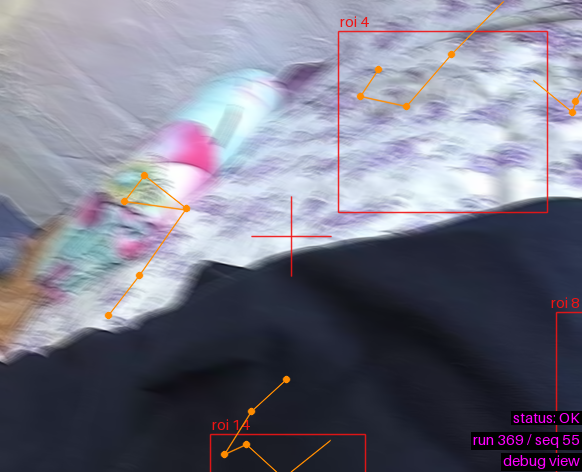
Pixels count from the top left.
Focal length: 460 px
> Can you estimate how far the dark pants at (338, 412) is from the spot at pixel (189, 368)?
roughly 77 mm
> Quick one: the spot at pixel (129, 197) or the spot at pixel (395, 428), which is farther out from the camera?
the spot at pixel (129, 197)
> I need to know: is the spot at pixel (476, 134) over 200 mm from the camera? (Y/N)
Y
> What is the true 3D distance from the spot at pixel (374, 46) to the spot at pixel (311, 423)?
roughly 641 mm
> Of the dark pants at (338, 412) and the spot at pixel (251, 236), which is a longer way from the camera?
the spot at pixel (251, 236)
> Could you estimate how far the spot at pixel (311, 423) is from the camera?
roughly 137 mm
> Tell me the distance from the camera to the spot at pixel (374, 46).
roughly 659 mm
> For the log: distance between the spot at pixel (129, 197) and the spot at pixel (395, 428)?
roughly 523 mm
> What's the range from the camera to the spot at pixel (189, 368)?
roughly 185 mm
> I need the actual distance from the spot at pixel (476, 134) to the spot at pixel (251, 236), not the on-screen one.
roughly 201 mm
